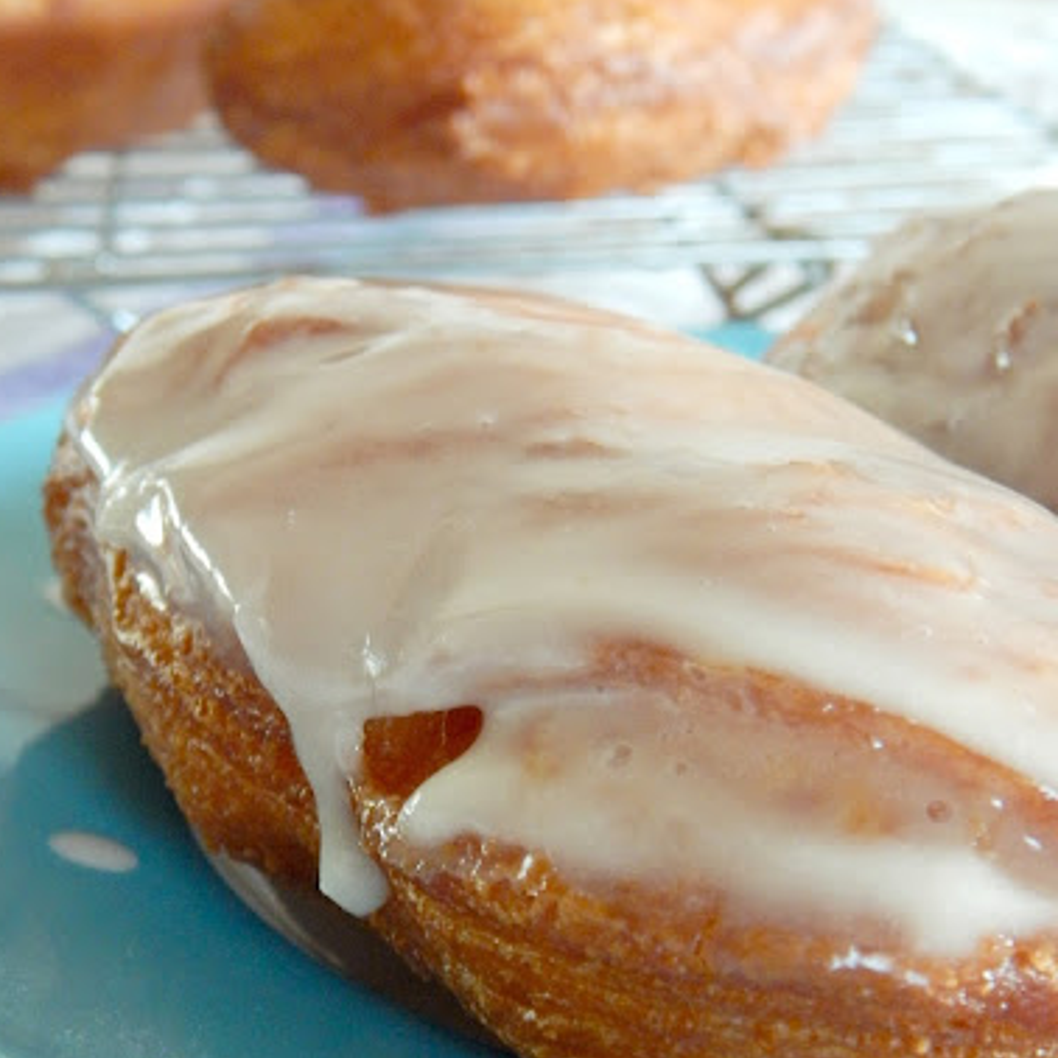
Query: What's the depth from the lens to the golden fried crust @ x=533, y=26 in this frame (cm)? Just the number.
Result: 49.2
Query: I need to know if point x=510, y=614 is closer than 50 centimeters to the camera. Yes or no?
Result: yes
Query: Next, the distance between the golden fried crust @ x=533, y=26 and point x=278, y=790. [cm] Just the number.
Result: 19.5
